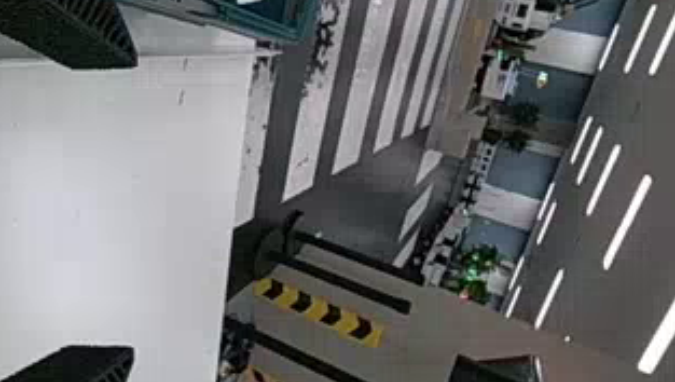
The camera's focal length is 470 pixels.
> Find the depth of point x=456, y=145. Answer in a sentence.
It's roughly 6.73 m from the lens.
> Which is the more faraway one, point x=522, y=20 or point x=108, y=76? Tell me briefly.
Farther: point x=522, y=20
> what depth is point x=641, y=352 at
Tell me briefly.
Somewhere near 4.07 m.
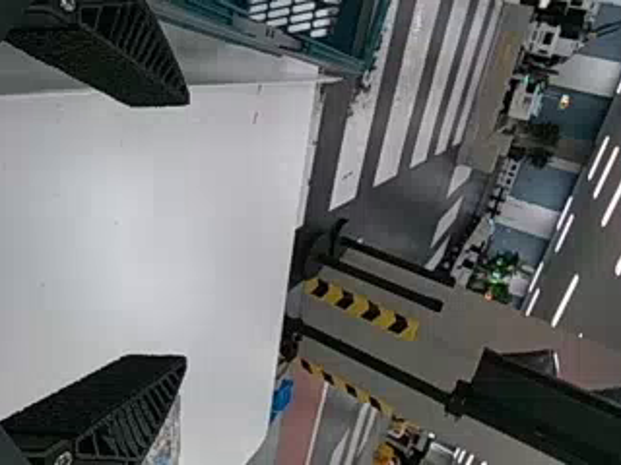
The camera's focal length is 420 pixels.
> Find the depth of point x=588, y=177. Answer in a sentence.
It's roughly 10.99 m from the lens.
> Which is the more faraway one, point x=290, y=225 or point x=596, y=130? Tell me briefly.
Farther: point x=596, y=130
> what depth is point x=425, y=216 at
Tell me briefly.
Somewhere near 5.76 m.
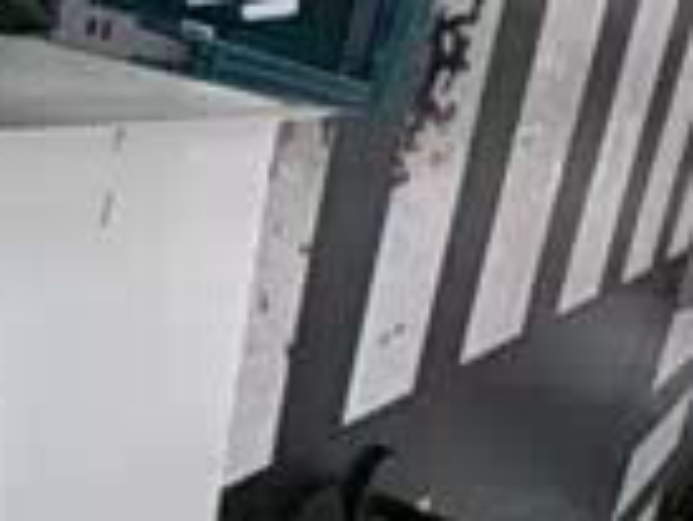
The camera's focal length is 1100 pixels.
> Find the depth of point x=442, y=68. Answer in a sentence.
It's roughly 2.64 m from the lens.
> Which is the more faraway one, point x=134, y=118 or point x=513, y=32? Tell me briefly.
Farther: point x=513, y=32
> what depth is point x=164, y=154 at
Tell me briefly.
Somewhere near 0.58 m.
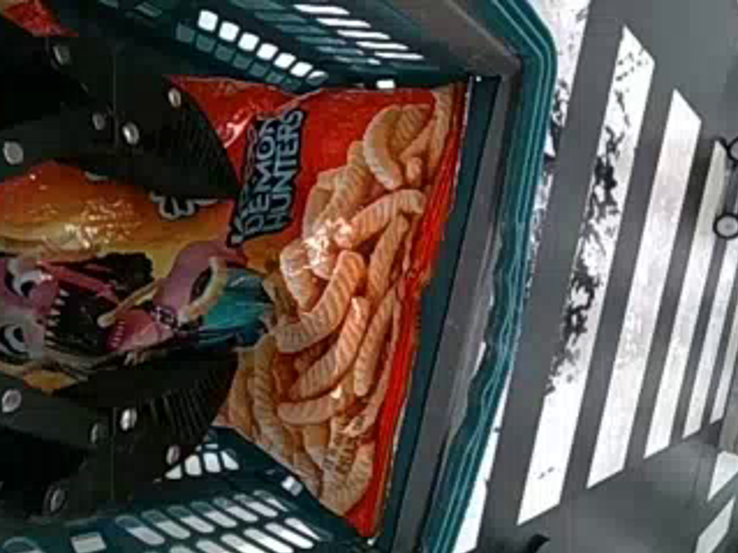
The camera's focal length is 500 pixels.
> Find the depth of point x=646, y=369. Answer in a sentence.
It's roughly 3.06 m from the lens.
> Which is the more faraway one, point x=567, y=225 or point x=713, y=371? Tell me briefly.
Farther: point x=713, y=371
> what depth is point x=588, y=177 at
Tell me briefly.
Somewhere near 2.09 m.
